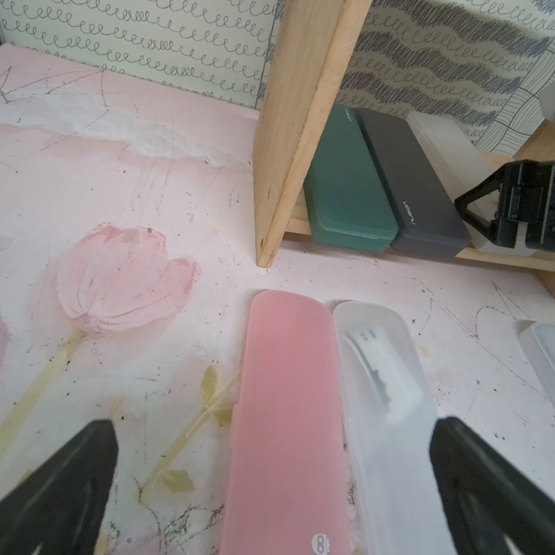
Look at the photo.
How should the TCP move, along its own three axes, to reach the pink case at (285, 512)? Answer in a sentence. Go 0.7 cm to the right, 13.2 cm down and 4.8 cm forward.
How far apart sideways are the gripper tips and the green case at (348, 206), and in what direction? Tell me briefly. My estimate is 6.1 cm to the right.
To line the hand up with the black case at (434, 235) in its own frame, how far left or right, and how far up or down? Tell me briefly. Move 13.7 cm to the right and 3.3 cm down.
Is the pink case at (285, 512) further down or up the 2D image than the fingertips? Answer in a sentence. The pink case at (285, 512) is further down in the 2D image.
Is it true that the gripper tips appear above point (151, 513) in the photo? Yes.
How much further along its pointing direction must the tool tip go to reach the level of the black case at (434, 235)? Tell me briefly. 19.7 cm forward.
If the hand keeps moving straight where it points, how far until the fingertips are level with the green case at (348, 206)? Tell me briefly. Roughly 20.0 cm.
